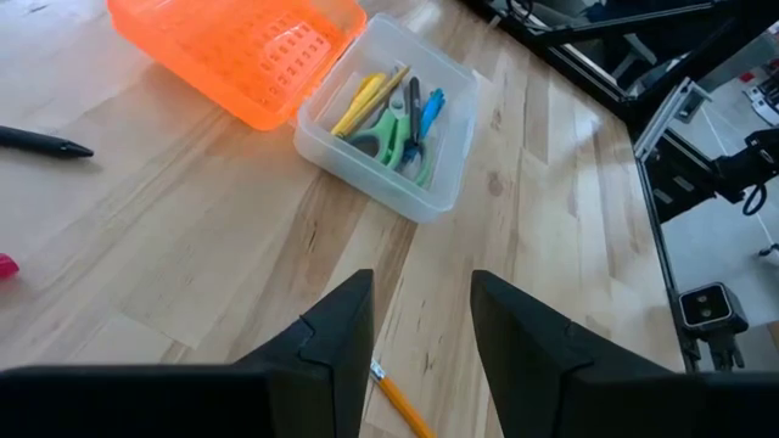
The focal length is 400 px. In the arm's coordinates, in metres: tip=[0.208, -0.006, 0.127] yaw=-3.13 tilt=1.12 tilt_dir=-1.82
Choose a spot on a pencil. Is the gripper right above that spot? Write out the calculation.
Pencil: at (415, 420)
Going straight down, the gripper lands at: (289, 411)
Offset right in the picture ≈ 0.073 m
Offset up in the picture ≈ 0.003 m
Picture right, in the arm's axes = (cos(yaw), sin(yaw)) = (cos(-3.13), sin(-3.13)) = (-1.000, -0.012)
Picture up, in the arm's axes = (-sin(yaw), cos(yaw)) = (0.012, -1.000)
Move = offset right × picture right + offset up × picture up = 0.073 × (-1.000, -0.012) + 0.003 × (0.012, -1.000) = (-0.073, -0.004) m
Target = tip + move = (0.208, -0.006) + (-0.073, -0.004) = (0.135, -0.010) m
Distance to move = √((-0.073)² + (-0.004)²) = 0.073 m
Lined up (within 0.02 m)? 0.073 ≥ 0.02, so no
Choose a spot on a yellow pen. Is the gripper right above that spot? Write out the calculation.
Yellow pen: at (371, 83)
Going straight down, the gripper lands at: (289, 411)
Offset right in the picture ≈ 0.020 m
Offset up in the picture ≈ 0.282 m
Picture right, in the arm's axes = (cos(yaw), sin(yaw)) = (cos(-3.13), sin(-3.13)) = (-1.000, -0.012)
Picture up, in the arm's axes = (-sin(yaw), cos(yaw)) = (0.012, -1.000)
Move = offset right × picture right + offset up × picture up = 0.020 × (-1.000, -0.012) + 0.282 × (0.012, -1.000) = (-0.017, -0.282) m
Target = tip + move = (0.208, -0.006) + (-0.017, -0.282) = (0.191, -0.288) m
Distance to move = √((-0.017)² + (-0.282)²) = 0.283 m
Lined up (within 0.02 m)? 0.283 ≥ 0.02, so no
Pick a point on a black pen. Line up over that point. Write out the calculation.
Black pen: at (26, 138)
Going straight down, the gripper lands at: (289, 411)
Offset right in the picture ≈ -0.166 m
Offset up in the picture ≈ 0.109 m
Picture right, in the arm's axes = (cos(yaw), sin(yaw)) = (cos(-3.13), sin(-3.13)) = (-1.000, -0.012)
Picture up, in the arm's axes = (-sin(yaw), cos(yaw)) = (0.012, -1.000)
Move = offset right × picture right + offset up × picture up = -0.166 × (-1.000, -0.012) + 0.109 × (0.012, -1.000) = (0.167, -0.107) m
Target = tip + move = (0.208, -0.006) + (0.167, -0.107) = (0.375, -0.113) m
Distance to move = √(0.167² + (-0.107)²) = 0.198 m
Lined up before the move (within 0.02 m)? 0.198 ≥ 0.02, so no
